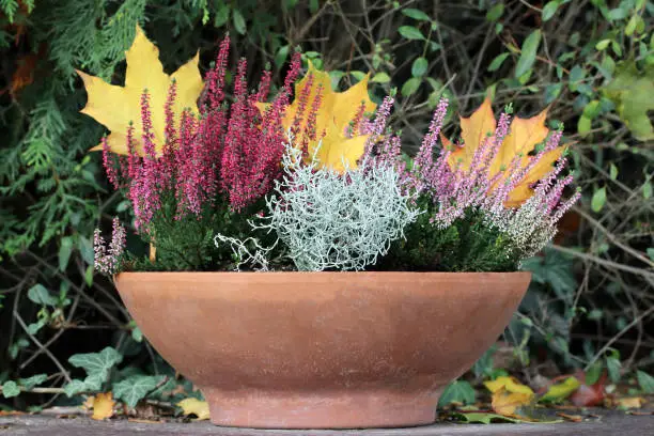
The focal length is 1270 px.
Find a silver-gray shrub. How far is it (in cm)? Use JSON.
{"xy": [337, 214], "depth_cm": 107.2}
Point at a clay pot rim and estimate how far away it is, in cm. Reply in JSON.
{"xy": [323, 271], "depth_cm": 104.2}
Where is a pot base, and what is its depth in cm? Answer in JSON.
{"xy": [322, 409], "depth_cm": 108.0}
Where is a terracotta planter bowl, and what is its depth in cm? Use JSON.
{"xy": [322, 340], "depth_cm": 104.5}
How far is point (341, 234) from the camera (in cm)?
107.8
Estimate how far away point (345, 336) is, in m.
1.042
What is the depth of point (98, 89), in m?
1.195
